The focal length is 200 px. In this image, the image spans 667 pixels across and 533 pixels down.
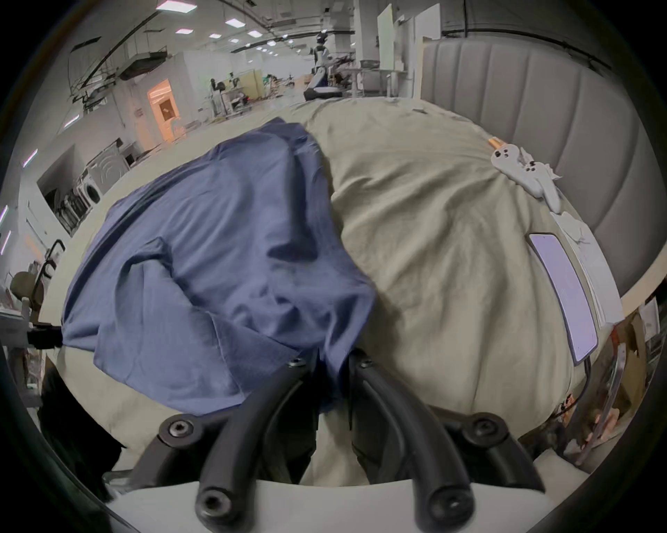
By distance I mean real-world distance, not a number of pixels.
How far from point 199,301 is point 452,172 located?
34.6 centimetres

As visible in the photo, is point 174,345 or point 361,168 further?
point 361,168

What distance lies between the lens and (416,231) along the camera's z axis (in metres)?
0.170

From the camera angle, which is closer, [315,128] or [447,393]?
[447,393]

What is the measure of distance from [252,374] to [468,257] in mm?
190

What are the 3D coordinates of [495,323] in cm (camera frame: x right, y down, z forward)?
(12.4, 4.4, 11.4)

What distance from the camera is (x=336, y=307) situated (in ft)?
0.376

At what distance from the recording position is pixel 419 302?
0.132 meters

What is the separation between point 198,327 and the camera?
0.115 meters

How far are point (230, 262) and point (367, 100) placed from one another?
0.856 metres

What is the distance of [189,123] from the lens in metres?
4.072

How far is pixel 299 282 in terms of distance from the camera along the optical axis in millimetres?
134

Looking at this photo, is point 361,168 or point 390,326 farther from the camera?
point 361,168

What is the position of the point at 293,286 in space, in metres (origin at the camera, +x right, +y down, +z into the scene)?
(-0.027, 0.013, 0.131)

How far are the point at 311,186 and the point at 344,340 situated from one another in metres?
0.167

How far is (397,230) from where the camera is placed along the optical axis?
172 millimetres

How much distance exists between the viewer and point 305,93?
265.2 cm

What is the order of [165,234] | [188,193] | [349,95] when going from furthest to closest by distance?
[349,95], [188,193], [165,234]

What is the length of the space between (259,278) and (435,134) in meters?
0.457

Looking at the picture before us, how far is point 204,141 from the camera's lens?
0.489 m

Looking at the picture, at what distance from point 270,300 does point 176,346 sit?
8.8 centimetres

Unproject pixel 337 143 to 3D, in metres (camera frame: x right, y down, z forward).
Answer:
(0.006, -0.217, 0.303)

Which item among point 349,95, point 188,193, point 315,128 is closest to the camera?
point 188,193
